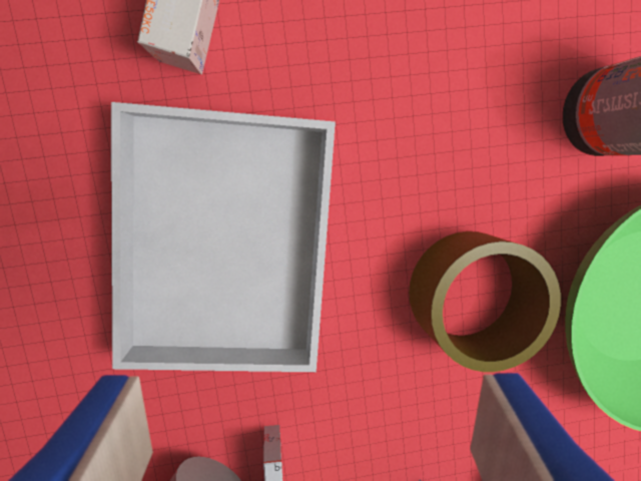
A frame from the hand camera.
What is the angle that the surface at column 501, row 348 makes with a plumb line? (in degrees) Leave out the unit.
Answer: 0
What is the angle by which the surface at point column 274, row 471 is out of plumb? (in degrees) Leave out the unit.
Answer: 89
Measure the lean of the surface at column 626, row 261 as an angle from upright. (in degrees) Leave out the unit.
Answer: 90
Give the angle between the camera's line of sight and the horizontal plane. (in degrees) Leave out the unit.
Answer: 78
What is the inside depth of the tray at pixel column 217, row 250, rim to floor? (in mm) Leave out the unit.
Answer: 27
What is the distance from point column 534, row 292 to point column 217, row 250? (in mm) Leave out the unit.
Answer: 228
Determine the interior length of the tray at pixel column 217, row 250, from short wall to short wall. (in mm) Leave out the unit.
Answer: 159
